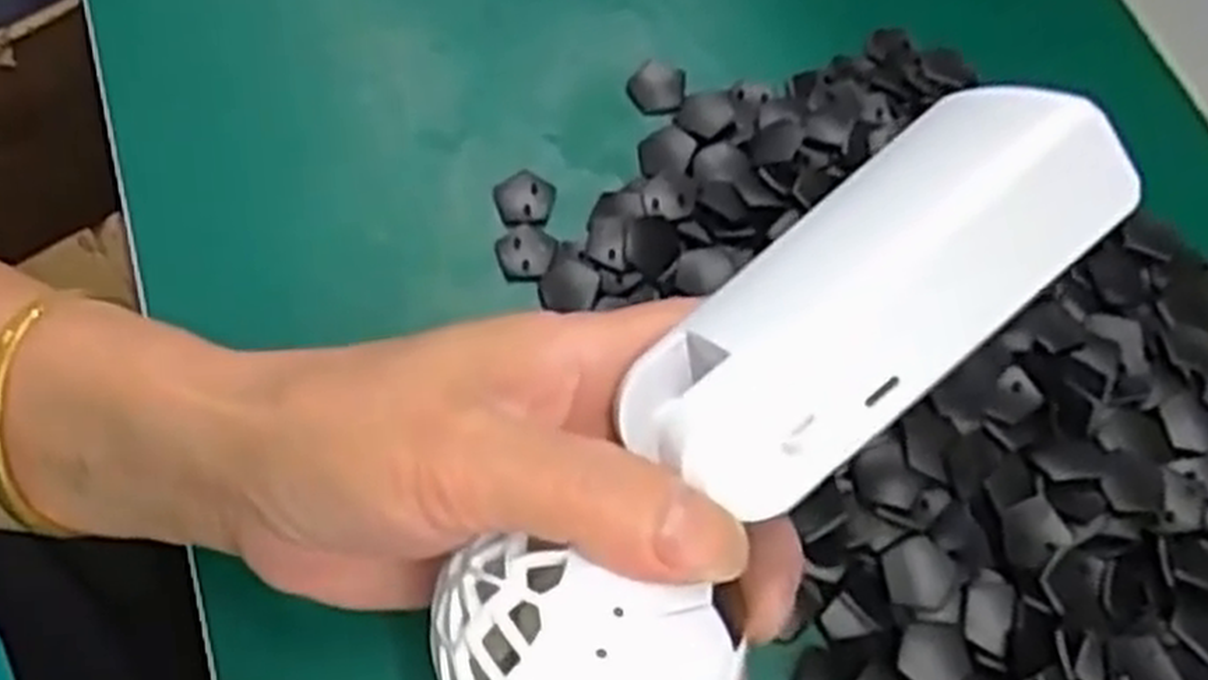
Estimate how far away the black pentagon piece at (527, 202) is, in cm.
34.2
